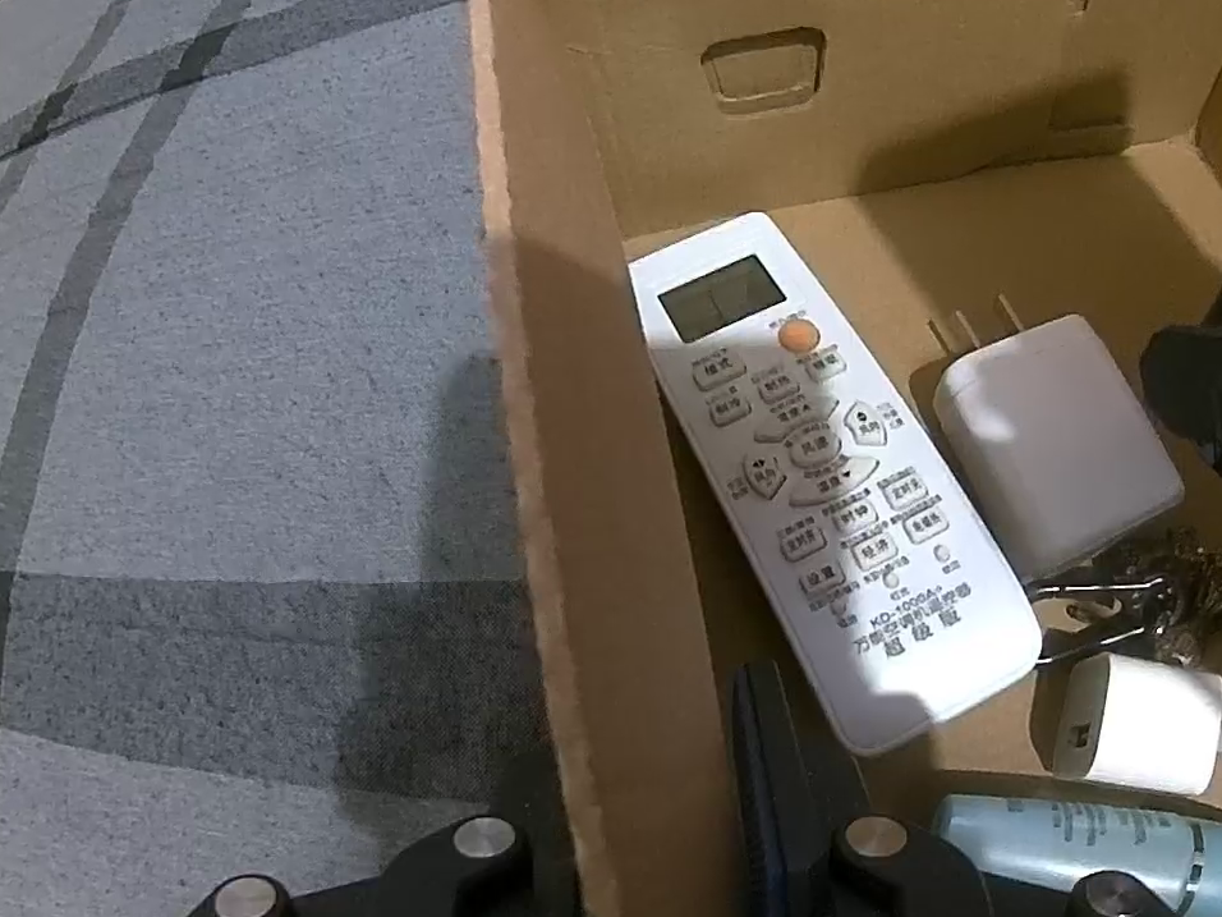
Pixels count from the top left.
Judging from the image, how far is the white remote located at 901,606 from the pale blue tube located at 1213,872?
0.091 m
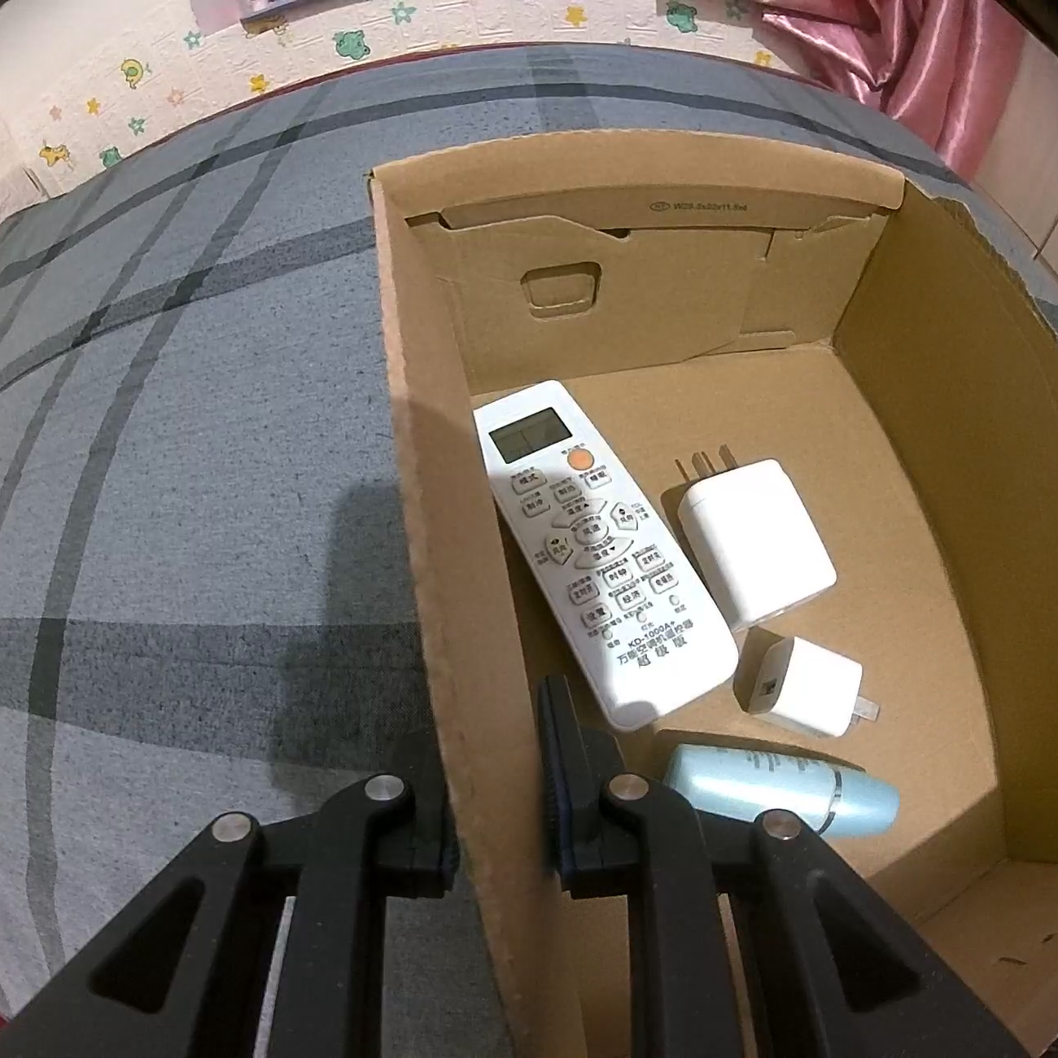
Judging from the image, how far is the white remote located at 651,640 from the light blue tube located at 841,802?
0.085 m
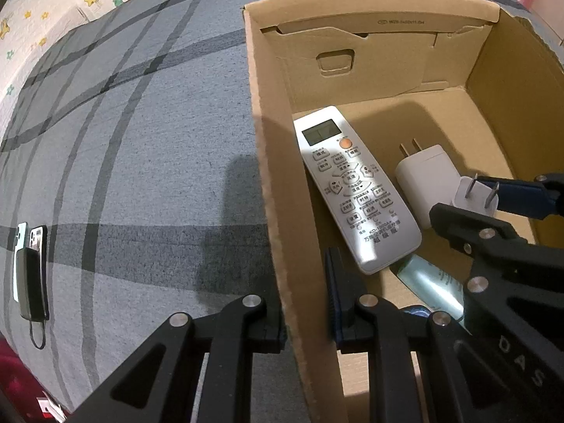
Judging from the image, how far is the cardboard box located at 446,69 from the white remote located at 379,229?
0.174 m
